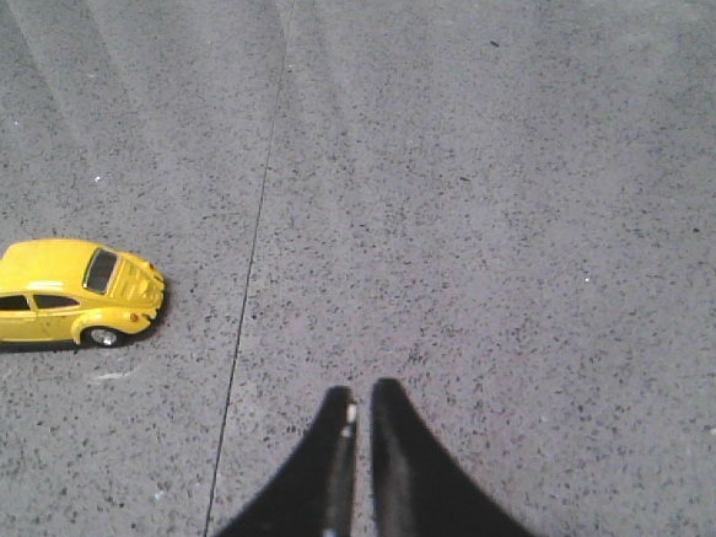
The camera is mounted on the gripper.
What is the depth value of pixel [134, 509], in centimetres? The depth is 23.7cm.
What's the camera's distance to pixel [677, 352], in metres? 0.268m from the camera.
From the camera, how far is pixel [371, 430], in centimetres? Around 10.3cm.
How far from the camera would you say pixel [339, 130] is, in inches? The camera is 16.1in from pixel [339, 130].
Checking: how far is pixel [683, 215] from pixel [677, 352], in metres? Approximately 0.095m.
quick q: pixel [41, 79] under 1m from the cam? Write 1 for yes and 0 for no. 1
